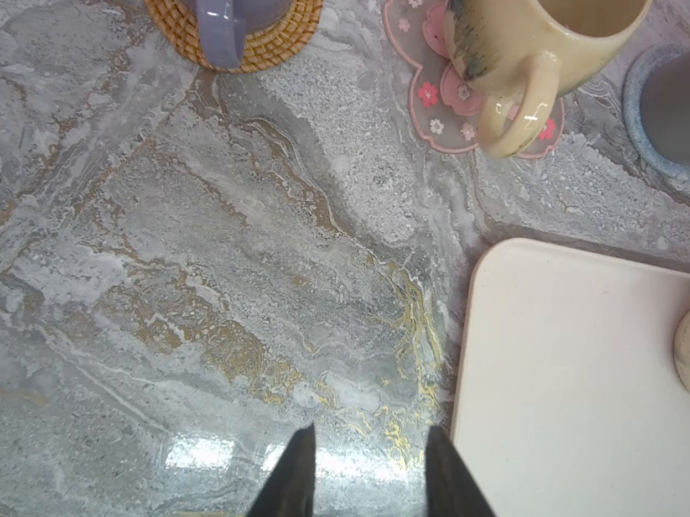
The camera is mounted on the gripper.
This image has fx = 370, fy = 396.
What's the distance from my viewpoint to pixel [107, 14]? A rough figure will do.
9 inches
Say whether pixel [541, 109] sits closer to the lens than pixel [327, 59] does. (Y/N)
Y
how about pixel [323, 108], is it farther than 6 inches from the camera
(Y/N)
Y
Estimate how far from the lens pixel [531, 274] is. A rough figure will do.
10 inches
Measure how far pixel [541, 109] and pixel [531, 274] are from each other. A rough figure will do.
5 inches
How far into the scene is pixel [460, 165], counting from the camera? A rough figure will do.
10 inches
